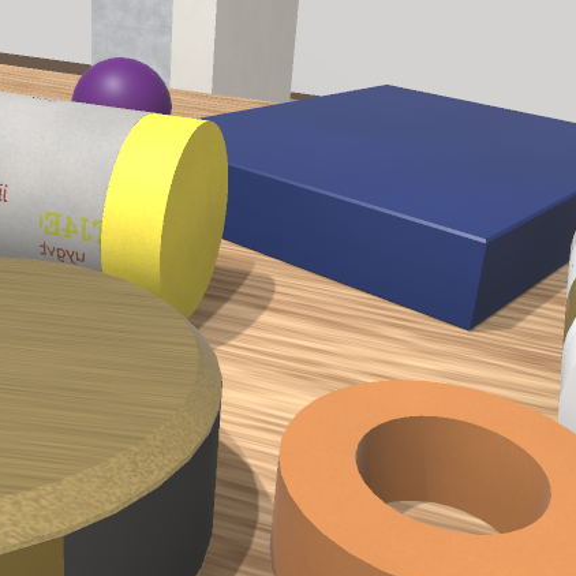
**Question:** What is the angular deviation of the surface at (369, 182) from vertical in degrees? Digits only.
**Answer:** 90

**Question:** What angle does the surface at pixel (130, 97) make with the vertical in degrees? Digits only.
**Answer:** 24

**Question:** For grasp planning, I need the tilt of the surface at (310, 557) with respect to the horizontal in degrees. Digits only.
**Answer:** 90

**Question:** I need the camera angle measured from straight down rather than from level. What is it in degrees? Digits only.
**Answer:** 66

